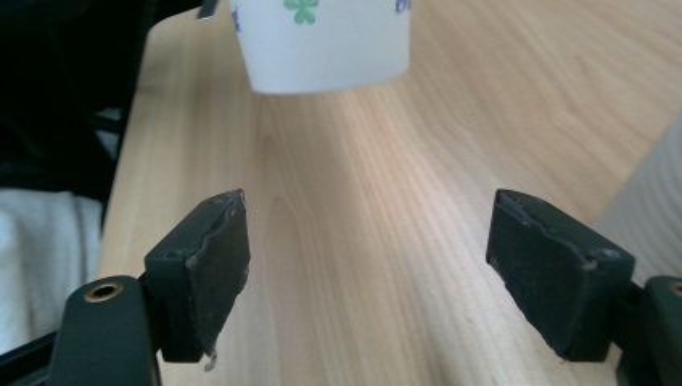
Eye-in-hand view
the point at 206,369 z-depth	7 inches
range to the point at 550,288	3 inches
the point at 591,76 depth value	9 inches
